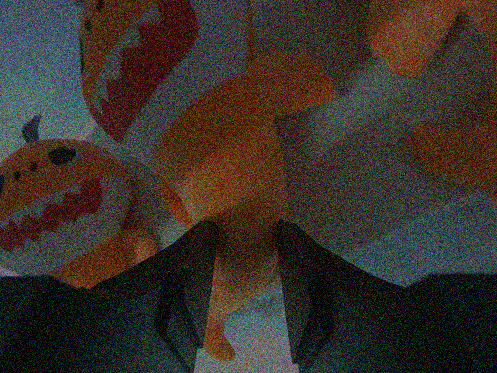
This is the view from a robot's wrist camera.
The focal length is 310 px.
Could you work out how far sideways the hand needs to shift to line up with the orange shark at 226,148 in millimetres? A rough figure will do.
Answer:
6 millimeters left
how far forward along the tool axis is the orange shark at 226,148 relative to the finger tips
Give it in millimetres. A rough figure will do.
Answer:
16 millimeters
